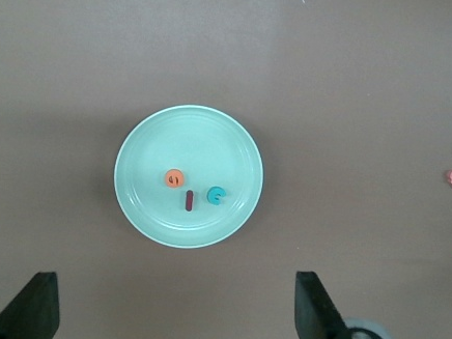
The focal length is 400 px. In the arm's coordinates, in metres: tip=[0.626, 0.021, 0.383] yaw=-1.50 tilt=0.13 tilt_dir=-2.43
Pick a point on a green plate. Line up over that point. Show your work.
Green plate: pixel (179, 135)
Where the gripper would land: (172, 120)
Gap right in the image ~ 0.010 m
Gap up in the image ~ -0.021 m
Image right, in the arm's axes = (cos(yaw), sin(yaw)) = (cos(-1.50), sin(-1.50)) = (0.071, -0.997)
Image up, in the arm's axes = (-sin(yaw), cos(yaw)) = (0.997, 0.071)
Move = gap right * image right + gap up * image up = 0.010 * (0.071, -0.997) + (-0.021) * (0.997, 0.071) = (-0.020, -0.011) m
Goal = tip + move = (0.626, 0.021) + (-0.020, -0.011) = (0.606, 0.010) m
Distance to move = sqrt((-0.020)**2 + (-0.011)**2) = 0.023 m
Lined up already (within 0.02 m)? 0.023 >= 0.02, so no
